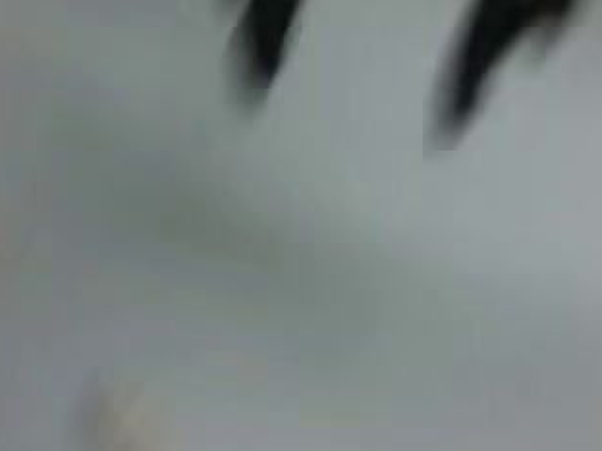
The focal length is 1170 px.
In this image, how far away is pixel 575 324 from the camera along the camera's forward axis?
0.449 metres

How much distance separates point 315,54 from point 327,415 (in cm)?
18.9

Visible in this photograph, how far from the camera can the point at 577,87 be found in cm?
55.7

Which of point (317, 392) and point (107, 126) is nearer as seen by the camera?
point (317, 392)

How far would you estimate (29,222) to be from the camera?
39.9cm

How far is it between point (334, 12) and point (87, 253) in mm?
198

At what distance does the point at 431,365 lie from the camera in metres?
0.412

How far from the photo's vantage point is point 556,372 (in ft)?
1.409

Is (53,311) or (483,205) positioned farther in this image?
(483,205)

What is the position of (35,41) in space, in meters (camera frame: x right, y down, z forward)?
(-0.106, -0.074, 0.464)

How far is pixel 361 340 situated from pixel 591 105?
201 millimetres

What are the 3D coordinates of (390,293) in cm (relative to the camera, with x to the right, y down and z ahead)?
(3.2, 2.5, 43.0)

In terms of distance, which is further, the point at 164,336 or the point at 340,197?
the point at 340,197

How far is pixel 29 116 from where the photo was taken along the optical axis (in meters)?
0.434

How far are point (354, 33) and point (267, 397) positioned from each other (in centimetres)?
21.1

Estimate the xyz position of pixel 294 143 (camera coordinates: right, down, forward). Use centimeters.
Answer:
(-0.3, -3.3, 47.0)

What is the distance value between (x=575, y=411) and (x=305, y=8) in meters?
0.219

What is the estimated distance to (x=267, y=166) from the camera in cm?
45.6

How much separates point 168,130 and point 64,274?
0.291ft

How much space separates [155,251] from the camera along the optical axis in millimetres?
408

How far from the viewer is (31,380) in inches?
13.99
